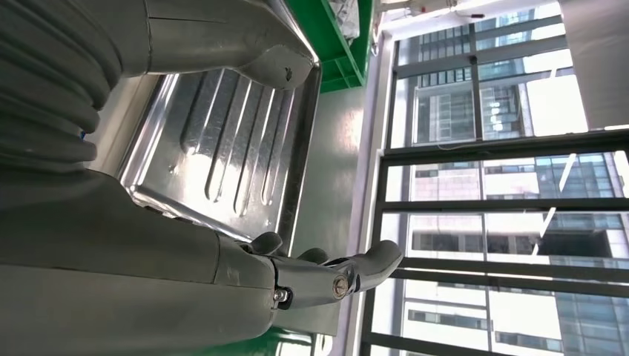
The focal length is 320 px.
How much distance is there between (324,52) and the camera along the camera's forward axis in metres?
0.529

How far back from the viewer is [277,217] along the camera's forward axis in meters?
0.401

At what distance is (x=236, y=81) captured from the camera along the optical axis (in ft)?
1.116

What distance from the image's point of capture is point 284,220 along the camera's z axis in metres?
0.410

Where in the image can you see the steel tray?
(222, 141)
